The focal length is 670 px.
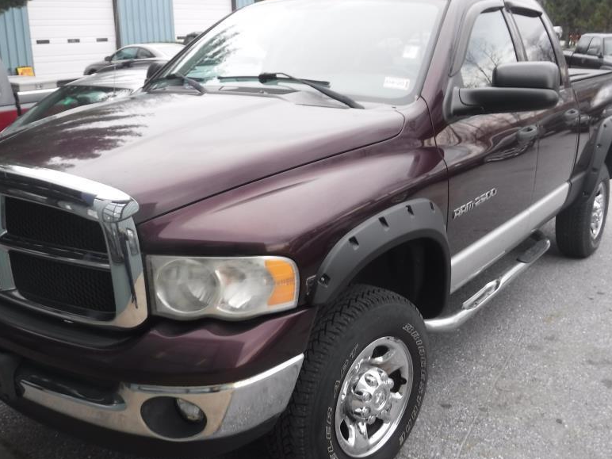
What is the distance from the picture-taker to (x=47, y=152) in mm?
2275

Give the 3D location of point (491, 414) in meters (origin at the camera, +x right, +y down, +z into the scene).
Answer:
(0.85, 0.85, 3.11)

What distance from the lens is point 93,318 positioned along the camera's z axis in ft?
6.78

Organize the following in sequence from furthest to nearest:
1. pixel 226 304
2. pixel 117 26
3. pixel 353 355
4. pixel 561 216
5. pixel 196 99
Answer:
pixel 117 26
pixel 561 216
pixel 196 99
pixel 353 355
pixel 226 304

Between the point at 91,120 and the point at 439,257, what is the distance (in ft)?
5.10

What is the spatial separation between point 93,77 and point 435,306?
4759 mm

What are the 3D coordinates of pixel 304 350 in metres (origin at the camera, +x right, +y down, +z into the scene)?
(0.00, 0.39, 2.18)

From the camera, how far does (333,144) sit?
96.1 inches

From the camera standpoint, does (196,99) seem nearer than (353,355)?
No

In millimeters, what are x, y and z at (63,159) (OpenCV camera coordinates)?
(-798, -230, 2189)

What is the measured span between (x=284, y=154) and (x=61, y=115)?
123 centimetres

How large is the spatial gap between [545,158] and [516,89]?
46.0 inches

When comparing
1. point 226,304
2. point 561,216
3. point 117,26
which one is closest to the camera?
point 226,304

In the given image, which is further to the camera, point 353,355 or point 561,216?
point 561,216

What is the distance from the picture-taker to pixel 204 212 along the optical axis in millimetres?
2036

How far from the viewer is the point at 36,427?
3003 millimetres

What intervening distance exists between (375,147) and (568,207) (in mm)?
2752

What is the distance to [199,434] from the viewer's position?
203 centimetres

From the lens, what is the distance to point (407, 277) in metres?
2.91

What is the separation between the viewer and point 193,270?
1986mm

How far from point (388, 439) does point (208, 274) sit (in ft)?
3.73

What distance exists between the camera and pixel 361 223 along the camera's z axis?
2332mm
